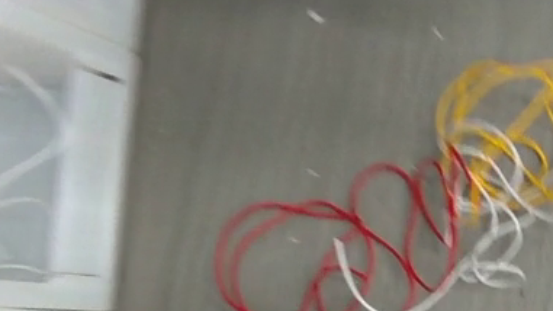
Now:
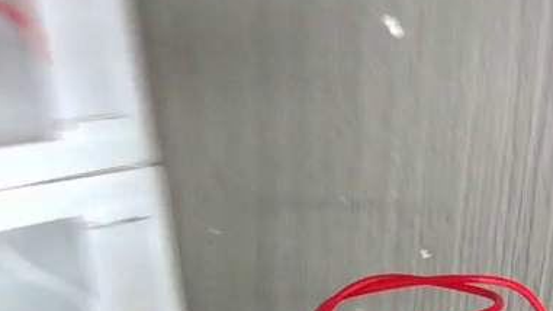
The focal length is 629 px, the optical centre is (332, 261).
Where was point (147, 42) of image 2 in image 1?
out of view
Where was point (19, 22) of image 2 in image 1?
out of view
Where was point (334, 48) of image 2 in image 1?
[274, 22]
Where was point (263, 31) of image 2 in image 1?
[229, 3]
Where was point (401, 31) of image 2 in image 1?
[320, 18]
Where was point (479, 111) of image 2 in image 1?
[365, 78]
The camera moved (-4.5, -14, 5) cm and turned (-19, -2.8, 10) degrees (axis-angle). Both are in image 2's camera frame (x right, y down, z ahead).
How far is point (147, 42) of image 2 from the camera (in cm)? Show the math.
In image 1: out of view, so can't triangulate
Estimated depth: about 21.6 cm
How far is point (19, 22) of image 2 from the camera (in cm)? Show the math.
In image 1: out of view, so can't triangulate
Estimated depth: about 21.3 cm
